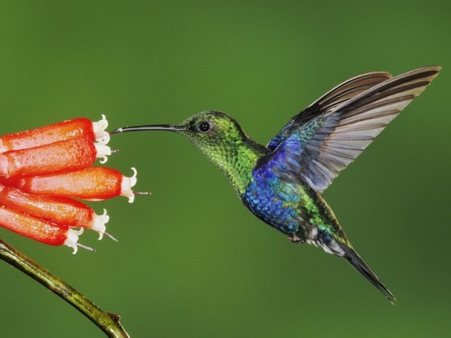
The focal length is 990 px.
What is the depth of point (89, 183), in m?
0.267
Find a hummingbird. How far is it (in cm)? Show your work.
Position in the image: (304, 155)
Edges: (113, 131), (438, 71)
Span in the image = √((438 - 113)² + (131 - 71)²) = 330 px
Real span ≈ 9.5 cm
Distance from the camera = focal length × real span / span in the image = 990 × 9.5 / 330 = 28.5 cm
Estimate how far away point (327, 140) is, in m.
0.288
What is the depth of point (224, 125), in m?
0.272
